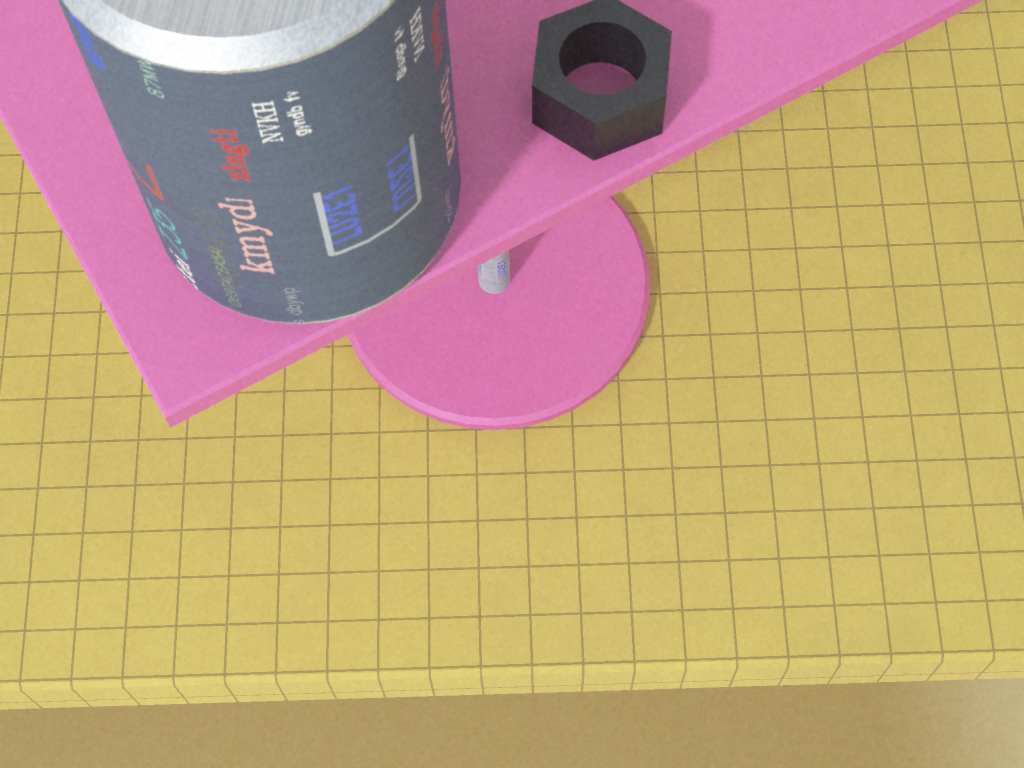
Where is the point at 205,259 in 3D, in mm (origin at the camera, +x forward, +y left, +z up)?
(371, 67, 27)

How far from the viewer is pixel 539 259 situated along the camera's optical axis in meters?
0.621

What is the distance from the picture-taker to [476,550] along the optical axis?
58.4 centimetres

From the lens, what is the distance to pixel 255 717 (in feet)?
3.902

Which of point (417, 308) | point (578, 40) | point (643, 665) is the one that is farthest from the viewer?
point (417, 308)

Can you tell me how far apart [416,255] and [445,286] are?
0.231m

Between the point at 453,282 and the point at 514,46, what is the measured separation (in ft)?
0.652

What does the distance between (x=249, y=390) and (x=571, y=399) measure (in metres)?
0.116

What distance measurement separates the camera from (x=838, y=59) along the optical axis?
42.3 cm

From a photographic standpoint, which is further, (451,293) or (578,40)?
(451,293)

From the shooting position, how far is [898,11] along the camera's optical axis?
42.8cm

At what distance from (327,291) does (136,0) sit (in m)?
0.095

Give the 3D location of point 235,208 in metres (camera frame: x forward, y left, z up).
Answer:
(0.343, 0.056, 0.036)

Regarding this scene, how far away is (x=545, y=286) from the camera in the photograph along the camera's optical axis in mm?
616

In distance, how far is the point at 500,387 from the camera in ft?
1.969

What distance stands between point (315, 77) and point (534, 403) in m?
0.302

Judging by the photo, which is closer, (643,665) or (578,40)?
(578,40)

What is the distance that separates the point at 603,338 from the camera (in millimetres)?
607

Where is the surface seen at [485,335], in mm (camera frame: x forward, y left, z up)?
(609, 10, 17)

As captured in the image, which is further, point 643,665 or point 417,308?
point 417,308

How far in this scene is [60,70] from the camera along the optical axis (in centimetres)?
42.5

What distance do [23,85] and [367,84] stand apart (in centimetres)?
14.5

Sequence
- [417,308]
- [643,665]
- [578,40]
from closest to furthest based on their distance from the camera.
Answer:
[578,40] → [643,665] → [417,308]
